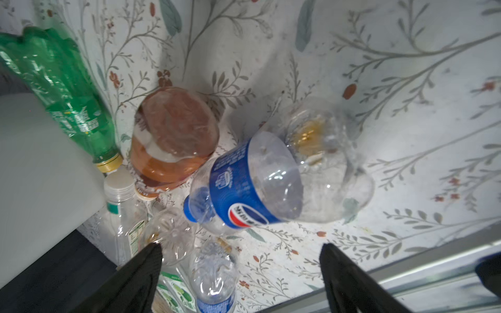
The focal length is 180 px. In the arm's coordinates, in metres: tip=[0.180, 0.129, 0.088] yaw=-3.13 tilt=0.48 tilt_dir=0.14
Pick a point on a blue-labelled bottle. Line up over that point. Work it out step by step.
Blue-labelled bottle: at (257, 190)
Spot straight below the gripper: (254, 224)
Gap right in the image: about 0.001 m
Gap up in the image: about 0.027 m
Image right, in the arm's axes = (cos(yaw), sin(yaw)) = (cos(-3.13), sin(-3.13)) = (-1.000, -0.012)
Image up, in the arm's axes = (-sin(yaw), cos(yaw)) = (0.012, -1.000)
Move = gap right * image right + gap up * image up = 0.001 * (-1.000, -0.012) + 0.027 * (0.012, -1.000) = (-0.001, -0.027) m
New position = tip + move = (0.180, 0.129) + (-0.001, -0.027) = (0.179, 0.102) m
Distance to move = sqrt((-0.001)^2 + (-0.027)^2) = 0.027 m
Lined up already (within 0.02 m)? 0.027 >= 0.02, so no
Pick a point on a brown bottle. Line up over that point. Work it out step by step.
Brown bottle: at (173, 136)
Spot straight below the gripper: (254, 224)
Gap right in the image: about -0.059 m
Gap up in the image: about 0.043 m
Image right, in the arm's axes = (cos(yaw), sin(yaw)) = (cos(-3.13), sin(-3.13)) = (-1.000, -0.012)
Image up, in the arm's axes = (-sin(yaw), cos(yaw)) = (0.012, -1.000)
Move = gap right * image right + gap up * image up = -0.059 * (-1.000, -0.012) + 0.043 * (0.012, -1.000) = (0.060, -0.042) m
New position = tip + move = (0.180, 0.129) + (0.060, -0.042) = (0.240, 0.087) m
Distance to move = sqrt(0.060^2 + (-0.042)^2) = 0.073 m
Lined up already (within 0.02 m)? 0.073 >= 0.02, so no
